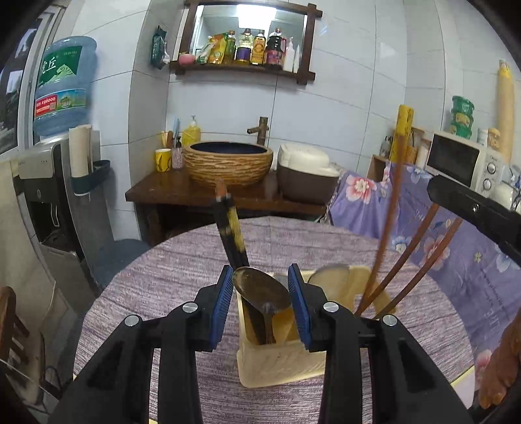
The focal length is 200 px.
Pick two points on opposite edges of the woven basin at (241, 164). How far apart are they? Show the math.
True size ≈ 34.0 cm
Opposite edges: (184, 163), (271, 163)
Apparent size = 271 - 184 = 87 px
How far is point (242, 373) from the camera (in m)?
0.188
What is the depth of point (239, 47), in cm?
71.0
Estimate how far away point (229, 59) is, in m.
0.749
